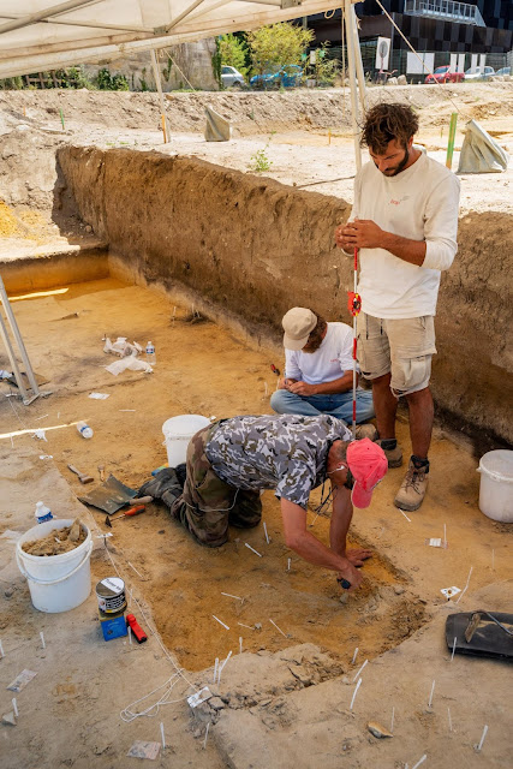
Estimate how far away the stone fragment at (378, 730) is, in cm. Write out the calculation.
Edge pixels: (367, 723), (392, 737)
Physical size parallel to the image plane ≈ 10.4 cm
Size in the image = √((392 − 367)² + (737 − 723)²) = 29 px
Focal length ≈ 660 px
Depth = focal length × physical size ÷ size in the image = 660 × 10.4 ÷ 29 = 236.7 cm
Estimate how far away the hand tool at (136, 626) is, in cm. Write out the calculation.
Edge pixels: (127, 614), (145, 642)
Physical size parallel to the image plane ≈ 14.7 cm
Size in the image = √((145 − 127)² + (642 − 614)²) = 33 px
Depth = focal length × physical size ÷ size in the image = 660 × 14.7 ÷ 33 = 294.0 cm
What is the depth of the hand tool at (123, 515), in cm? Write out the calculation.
Edge pixels: (105, 523), (146, 504)
Physical size parallel to the image plane ≈ 28.4 cm
Size in the image = √((146 − 105)² + (523 − 504)²) = 45 px
Depth = focal length × physical size ÷ size in the image = 660 × 28.4 ÷ 45 = 416.5 cm
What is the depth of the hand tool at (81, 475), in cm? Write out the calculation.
Edge pixels: (66, 466), (93, 481)
Physical size parallel to the image plane ≈ 21.3 cm
Size in the image = √((93 − 66)² + (481 − 466)²) = 31 px
Depth = focal length × physical size ÷ size in the image = 660 × 21.3 ÷ 31 = 453.5 cm
